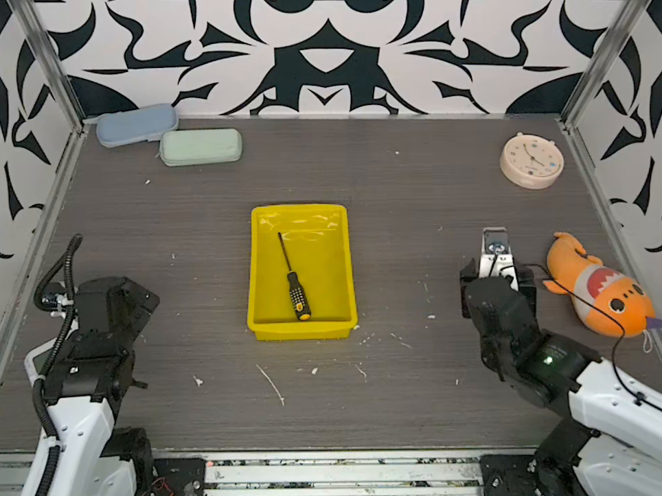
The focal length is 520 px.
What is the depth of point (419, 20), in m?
1.091
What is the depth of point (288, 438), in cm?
80.0
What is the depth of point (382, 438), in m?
0.798
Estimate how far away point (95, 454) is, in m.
0.540
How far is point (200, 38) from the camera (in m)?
1.118
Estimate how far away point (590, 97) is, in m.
1.194
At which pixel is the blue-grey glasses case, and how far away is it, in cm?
(113, 129), 118.3 cm
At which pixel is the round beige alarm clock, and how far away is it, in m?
(528, 161), 1.124 m
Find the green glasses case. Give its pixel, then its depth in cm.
(210, 145), 114.5 cm
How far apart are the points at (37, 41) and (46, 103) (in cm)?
14.2
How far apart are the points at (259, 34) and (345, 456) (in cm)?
81.2
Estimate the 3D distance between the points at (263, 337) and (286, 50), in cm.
60.7
